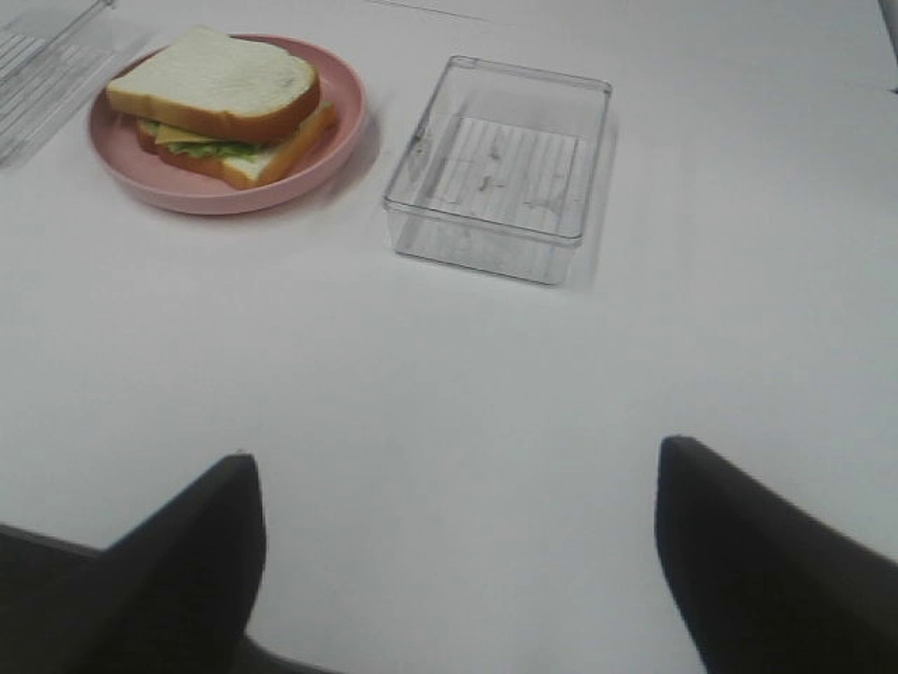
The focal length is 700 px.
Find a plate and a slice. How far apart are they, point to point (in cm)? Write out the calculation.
Plate: pixel (163, 186), depth ≈ 50.7 cm
Slice: pixel (216, 84), depth ≈ 50.3 cm
Gap across the image ≈ 8.1 cm
Depth gap = 50.7 − 50.3 = 0.4 cm
Distance = √(gap across the image² + depth gap²) = √(8.1² + 0.4²) = 8.1 cm
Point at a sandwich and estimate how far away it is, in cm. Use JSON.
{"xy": [229, 108], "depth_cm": 48.5}
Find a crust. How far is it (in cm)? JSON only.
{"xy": [272, 127], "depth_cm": 49.3}
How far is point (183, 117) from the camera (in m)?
0.493
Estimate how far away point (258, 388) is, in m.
0.408
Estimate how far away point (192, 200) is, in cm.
47.1
